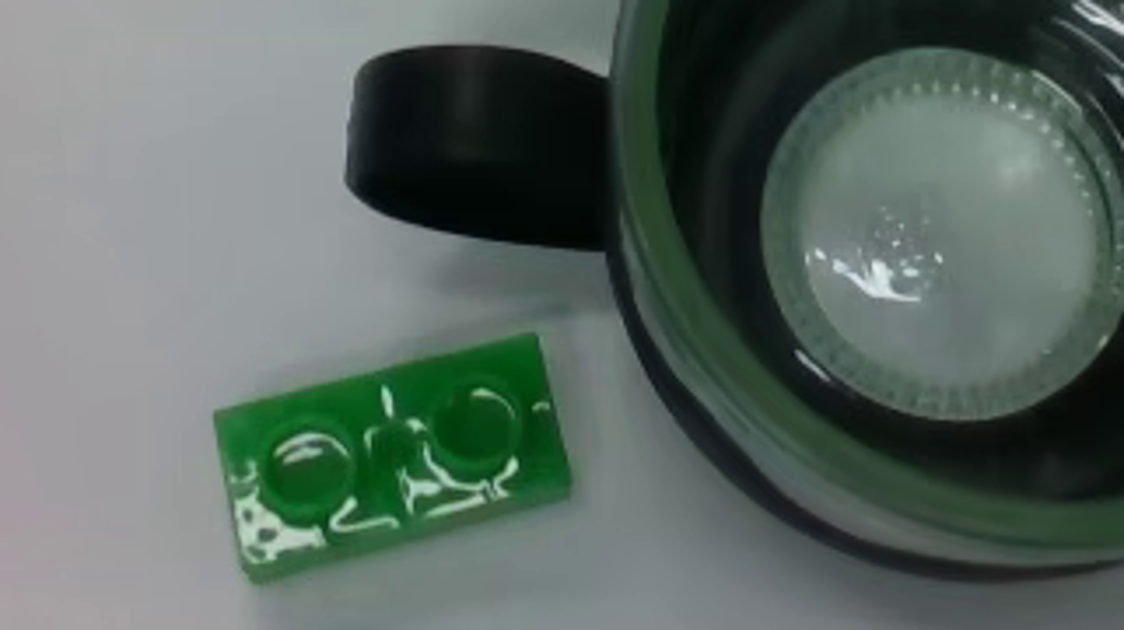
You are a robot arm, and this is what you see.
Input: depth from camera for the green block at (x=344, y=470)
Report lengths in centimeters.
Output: 20 centimeters.
